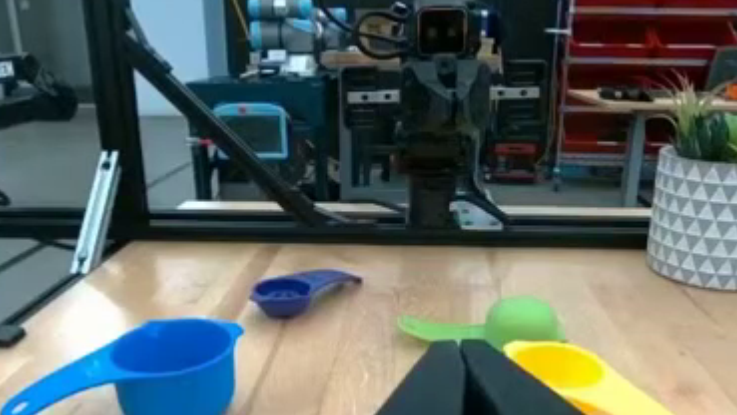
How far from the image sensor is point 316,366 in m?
0.481

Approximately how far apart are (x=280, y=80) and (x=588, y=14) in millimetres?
2131

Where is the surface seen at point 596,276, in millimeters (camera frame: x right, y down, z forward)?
(235, 71, 654)

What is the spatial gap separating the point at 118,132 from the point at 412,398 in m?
0.737

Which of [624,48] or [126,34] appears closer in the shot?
[126,34]

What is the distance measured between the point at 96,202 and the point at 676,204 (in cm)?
60.7

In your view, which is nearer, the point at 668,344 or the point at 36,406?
the point at 36,406

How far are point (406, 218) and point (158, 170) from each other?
3.115 m

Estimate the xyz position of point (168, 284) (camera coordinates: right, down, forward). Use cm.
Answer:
(-19.7, 7.7, 64.4)

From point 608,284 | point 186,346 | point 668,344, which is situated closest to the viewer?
point 186,346

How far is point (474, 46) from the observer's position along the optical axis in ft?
1.959

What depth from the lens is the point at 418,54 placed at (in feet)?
1.940

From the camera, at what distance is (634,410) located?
1.190ft

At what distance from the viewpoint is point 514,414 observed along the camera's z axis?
0.244ft

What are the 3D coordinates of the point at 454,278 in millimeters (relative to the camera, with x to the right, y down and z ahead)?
(88, 73, 653)

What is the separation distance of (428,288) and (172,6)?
4.461 meters

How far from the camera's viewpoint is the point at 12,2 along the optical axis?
470.2 cm

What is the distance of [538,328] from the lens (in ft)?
1.606

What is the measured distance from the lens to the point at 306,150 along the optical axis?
3.060 m

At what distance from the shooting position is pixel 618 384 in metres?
0.384

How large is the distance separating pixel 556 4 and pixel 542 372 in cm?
401.8

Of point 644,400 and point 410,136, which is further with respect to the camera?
point 410,136

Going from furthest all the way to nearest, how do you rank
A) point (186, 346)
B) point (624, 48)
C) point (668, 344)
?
point (624, 48), point (668, 344), point (186, 346)
